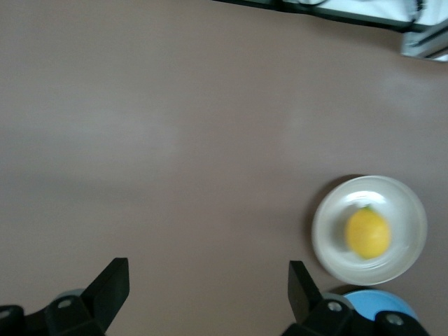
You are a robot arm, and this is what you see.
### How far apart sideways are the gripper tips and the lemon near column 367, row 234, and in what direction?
Should be 9.4 inches to the right.

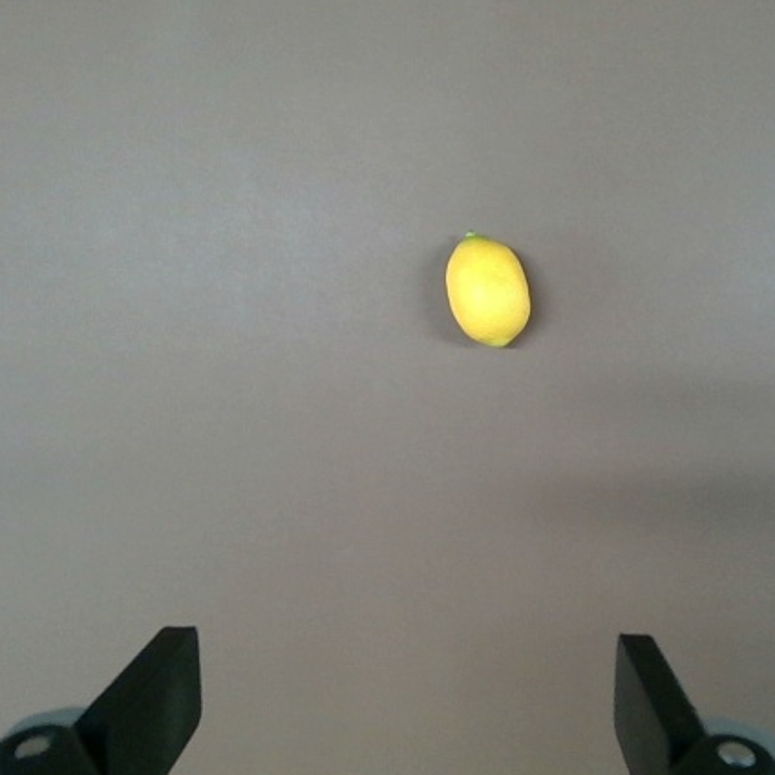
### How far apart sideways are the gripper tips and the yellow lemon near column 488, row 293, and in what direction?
Should be 1.4 inches to the right.

